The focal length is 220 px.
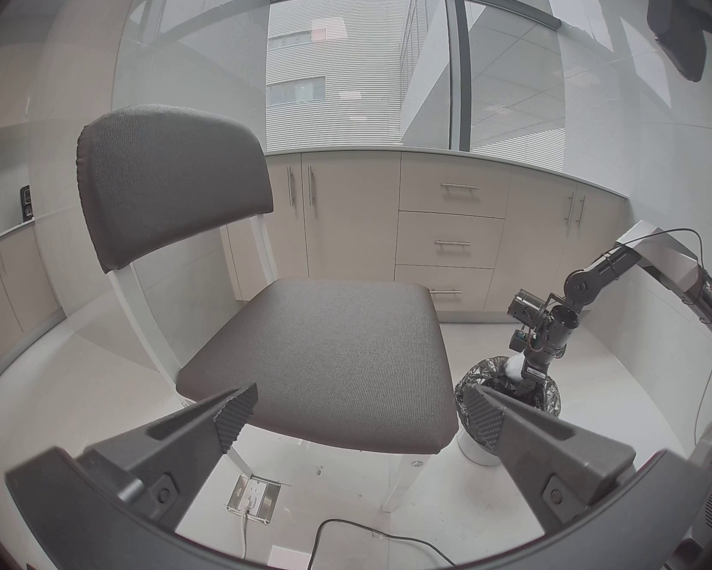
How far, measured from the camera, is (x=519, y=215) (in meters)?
0.76

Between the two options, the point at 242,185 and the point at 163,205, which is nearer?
the point at 163,205

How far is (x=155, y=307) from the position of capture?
0.57 m

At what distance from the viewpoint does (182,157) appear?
0.23 metres

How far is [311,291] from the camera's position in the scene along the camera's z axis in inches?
18.34

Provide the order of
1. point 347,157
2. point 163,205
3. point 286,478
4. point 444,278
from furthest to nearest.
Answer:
point 444,278 → point 347,157 → point 286,478 → point 163,205

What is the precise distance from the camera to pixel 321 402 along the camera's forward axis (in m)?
0.22

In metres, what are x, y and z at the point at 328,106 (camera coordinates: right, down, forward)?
(-0.164, -1.050, 1.076)

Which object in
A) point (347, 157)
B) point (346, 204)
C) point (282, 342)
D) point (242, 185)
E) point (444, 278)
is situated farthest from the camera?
point (444, 278)

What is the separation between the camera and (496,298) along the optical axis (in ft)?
3.10

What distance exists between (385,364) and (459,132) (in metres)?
1.30

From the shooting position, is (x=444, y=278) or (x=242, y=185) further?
(x=444, y=278)

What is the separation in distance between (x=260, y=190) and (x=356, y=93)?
1109mm

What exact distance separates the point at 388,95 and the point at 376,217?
33.95 inches

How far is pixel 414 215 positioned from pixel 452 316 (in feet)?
1.85

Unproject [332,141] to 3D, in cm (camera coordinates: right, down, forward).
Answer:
(-13.9, -86.1, 118.4)

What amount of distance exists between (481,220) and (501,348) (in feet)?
1.94

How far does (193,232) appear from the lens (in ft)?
0.90

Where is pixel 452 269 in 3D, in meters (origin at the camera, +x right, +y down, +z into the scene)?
(0.413, -0.066, 0.903)

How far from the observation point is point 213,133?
0.28 m

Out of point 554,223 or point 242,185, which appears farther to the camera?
point 554,223

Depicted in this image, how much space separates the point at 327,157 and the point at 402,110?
73.3 centimetres

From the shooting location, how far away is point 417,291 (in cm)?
46.4
